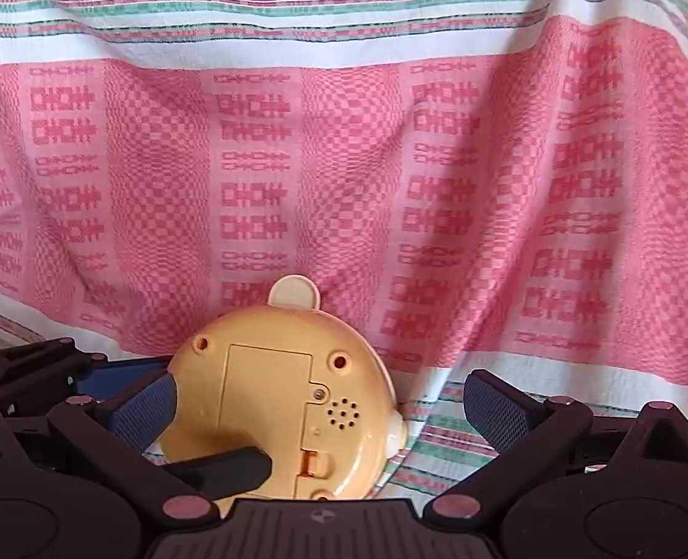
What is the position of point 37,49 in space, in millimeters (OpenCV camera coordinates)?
(-161, -120, 180)

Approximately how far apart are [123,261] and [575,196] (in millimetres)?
234

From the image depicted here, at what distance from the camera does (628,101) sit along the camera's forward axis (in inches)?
6.72

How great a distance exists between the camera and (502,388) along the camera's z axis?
0.112 m

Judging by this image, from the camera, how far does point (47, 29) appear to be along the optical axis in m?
0.180

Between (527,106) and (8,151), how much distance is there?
11.74 inches

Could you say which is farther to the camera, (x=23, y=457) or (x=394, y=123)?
(x=394, y=123)

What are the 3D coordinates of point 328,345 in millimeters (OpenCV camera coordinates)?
(-5, 21, 147)

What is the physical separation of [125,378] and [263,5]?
19.9cm

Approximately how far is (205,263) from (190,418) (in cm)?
11.8

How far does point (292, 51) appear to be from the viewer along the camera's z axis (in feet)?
0.693

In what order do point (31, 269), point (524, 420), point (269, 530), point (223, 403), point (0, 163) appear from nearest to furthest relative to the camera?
point (269, 530)
point (524, 420)
point (223, 403)
point (0, 163)
point (31, 269)

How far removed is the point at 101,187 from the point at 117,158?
0.019 m

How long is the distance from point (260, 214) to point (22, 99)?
147mm

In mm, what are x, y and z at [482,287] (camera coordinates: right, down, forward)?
(60, 4, 194)

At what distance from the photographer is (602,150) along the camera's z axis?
0.176m

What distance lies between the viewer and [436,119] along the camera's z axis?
0.230 m

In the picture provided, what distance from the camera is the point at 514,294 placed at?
0.619ft

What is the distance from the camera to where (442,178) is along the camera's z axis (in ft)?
0.766

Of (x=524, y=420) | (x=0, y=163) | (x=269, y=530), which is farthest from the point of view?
(x=0, y=163)

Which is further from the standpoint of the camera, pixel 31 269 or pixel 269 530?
pixel 31 269

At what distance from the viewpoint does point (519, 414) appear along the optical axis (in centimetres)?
9.8

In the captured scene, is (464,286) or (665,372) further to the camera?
(464,286)
